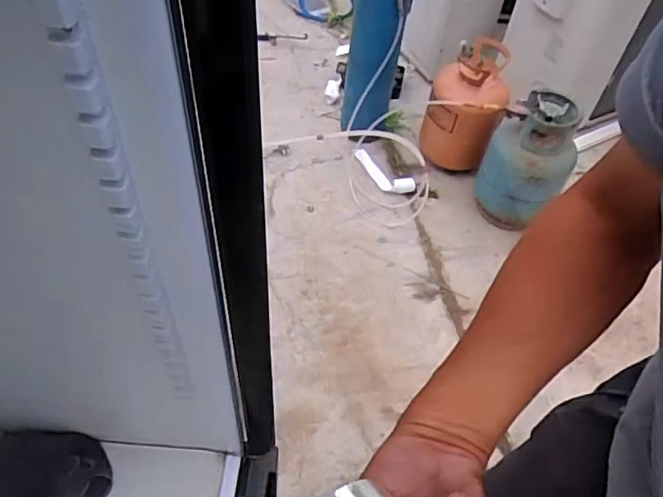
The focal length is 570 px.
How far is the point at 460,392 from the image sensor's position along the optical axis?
0.420 m

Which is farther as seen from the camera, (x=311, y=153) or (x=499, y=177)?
(x=311, y=153)

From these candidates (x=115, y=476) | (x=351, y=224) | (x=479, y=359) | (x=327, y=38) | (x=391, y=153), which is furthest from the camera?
(x=327, y=38)

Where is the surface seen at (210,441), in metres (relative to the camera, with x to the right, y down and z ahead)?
(-0.210, 0.335, 0.998)

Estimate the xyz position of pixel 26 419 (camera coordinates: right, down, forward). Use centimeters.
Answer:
(-49.8, 27.9, 93.8)

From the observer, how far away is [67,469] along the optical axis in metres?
0.957

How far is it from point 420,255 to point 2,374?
3.859 feet

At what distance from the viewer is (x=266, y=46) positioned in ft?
7.979

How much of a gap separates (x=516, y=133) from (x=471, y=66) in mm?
277

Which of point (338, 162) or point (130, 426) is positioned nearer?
point (130, 426)

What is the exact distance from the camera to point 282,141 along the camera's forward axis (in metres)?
2.026

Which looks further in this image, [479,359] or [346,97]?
[346,97]

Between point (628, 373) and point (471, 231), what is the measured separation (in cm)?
119.5

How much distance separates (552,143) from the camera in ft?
4.979

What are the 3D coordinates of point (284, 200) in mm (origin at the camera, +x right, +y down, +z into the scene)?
(-152, -157, 1862)

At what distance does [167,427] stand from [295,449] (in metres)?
0.477

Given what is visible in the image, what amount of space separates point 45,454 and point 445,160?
1.430 m

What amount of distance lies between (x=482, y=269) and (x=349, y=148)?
2.011 feet

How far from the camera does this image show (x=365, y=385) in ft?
4.778

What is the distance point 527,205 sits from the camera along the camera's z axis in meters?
1.642

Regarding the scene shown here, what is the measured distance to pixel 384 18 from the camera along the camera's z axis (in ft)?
5.315

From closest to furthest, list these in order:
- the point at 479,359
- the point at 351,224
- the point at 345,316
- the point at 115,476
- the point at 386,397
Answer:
the point at 479,359 → the point at 115,476 → the point at 386,397 → the point at 345,316 → the point at 351,224

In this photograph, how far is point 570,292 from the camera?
1.327 feet
